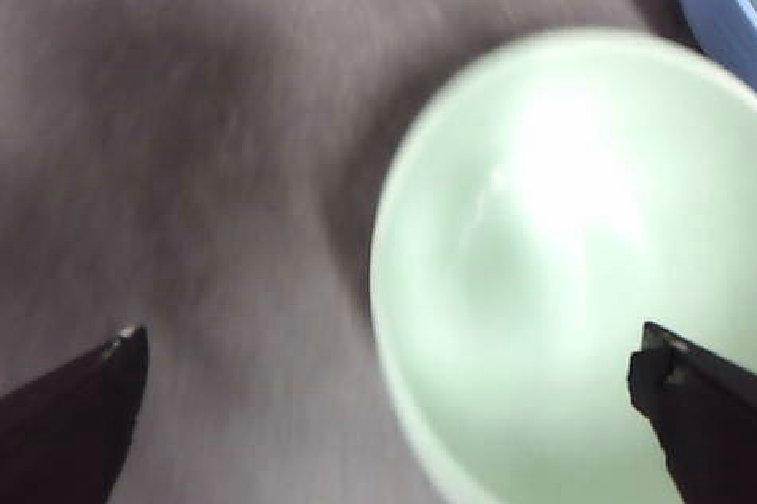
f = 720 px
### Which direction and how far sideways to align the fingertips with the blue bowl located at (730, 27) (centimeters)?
right 11.1 cm

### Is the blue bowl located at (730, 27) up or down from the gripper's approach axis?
up

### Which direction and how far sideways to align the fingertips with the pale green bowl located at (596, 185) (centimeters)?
right 6.9 cm

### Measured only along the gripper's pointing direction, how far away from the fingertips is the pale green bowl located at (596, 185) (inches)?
4.6 in

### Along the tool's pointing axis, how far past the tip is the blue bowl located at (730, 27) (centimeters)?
13.0 cm

